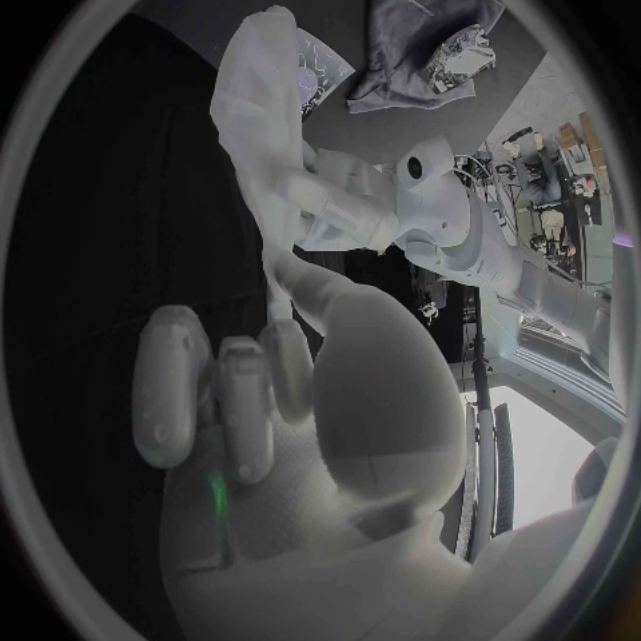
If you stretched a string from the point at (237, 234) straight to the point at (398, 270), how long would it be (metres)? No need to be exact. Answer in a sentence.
Going straight from the point at (237, 234) to the point at (398, 270) covers 2.27 meters.
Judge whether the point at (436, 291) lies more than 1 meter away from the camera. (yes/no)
Yes
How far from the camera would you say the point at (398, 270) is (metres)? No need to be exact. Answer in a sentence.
The z-distance from the camera to the point at (398, 270) is 2.34 meters.
